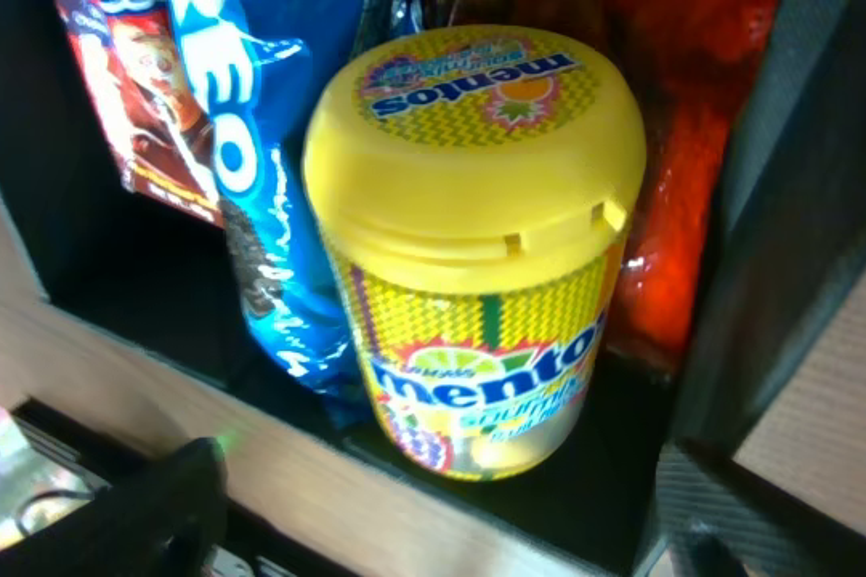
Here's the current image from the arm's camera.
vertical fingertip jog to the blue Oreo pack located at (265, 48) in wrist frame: up: 2.8 inches
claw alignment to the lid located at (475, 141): right: 0.2 inches and up: 2.3 inches
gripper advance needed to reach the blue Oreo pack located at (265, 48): 1.0 inches
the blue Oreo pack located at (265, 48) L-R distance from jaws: left: 1.1 inches
